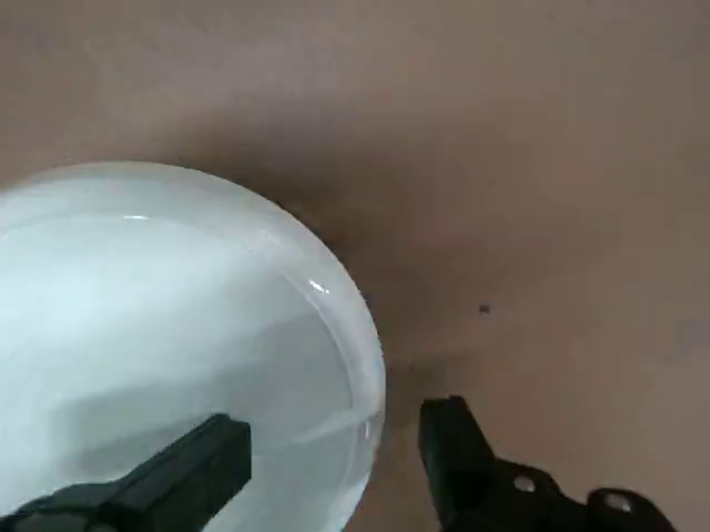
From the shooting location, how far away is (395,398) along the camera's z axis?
0.198 m

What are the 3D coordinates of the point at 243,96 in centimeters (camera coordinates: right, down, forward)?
(-4.0, -6.1, 15.0)

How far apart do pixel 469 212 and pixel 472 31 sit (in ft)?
0.221

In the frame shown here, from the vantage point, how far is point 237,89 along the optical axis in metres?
0.149

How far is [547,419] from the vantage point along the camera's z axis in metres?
0.219

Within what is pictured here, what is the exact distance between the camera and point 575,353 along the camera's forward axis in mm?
210

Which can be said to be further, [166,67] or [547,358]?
[547,358]

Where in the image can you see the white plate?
(168, 320)

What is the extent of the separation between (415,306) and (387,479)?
92 millimetres

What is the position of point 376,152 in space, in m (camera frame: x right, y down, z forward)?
(0.007, -0.045, 0.164)

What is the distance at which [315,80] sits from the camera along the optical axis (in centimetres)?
15.3

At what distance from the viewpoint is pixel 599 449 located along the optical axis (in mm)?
232

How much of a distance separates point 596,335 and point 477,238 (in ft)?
0.276

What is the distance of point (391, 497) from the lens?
21.5 centimetres

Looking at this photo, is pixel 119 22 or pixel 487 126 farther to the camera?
pixel 487 126

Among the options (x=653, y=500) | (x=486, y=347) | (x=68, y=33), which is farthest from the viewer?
(x=653, y=500)

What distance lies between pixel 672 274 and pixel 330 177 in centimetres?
17.3

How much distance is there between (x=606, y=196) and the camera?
18.7 centimetres
